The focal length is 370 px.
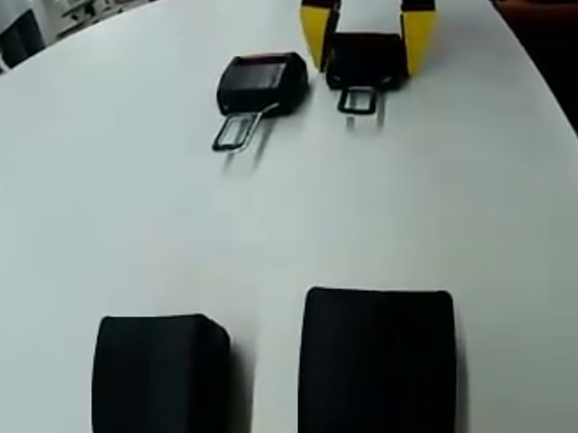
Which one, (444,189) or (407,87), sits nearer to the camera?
(444,189)

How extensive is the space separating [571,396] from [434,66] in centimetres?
22.7

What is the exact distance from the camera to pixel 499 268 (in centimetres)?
14.0

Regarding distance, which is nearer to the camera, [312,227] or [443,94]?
[312,227]

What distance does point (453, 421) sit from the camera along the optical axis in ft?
0.274

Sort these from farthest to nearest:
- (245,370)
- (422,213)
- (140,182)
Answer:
1. (140,182)
2. (422,213)
3. (245,370)

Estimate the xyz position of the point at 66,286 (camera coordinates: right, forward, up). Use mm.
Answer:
(-125, 177, -32)

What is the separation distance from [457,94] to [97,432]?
26.0 cm

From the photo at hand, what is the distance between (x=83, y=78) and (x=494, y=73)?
391 millimetres

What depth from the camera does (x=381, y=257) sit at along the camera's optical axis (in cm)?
15.3

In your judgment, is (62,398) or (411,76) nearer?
(62,398)

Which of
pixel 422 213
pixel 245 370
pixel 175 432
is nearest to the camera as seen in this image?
pixel 175 432

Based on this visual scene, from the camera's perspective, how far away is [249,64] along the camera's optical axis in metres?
0.228

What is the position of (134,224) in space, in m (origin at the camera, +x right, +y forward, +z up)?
(-0.084, 0.191, -0.002)

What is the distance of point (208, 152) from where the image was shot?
8.41 inches

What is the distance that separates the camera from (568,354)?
0.362 ft

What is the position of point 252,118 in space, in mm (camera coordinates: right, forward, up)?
(-23, 220, 59)

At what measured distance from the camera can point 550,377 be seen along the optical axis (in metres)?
0.107

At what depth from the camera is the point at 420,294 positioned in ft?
0.337

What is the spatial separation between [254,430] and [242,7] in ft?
1.314

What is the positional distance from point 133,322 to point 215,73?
0.687ft

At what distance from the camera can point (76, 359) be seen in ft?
0.493

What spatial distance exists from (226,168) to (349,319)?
0.125m
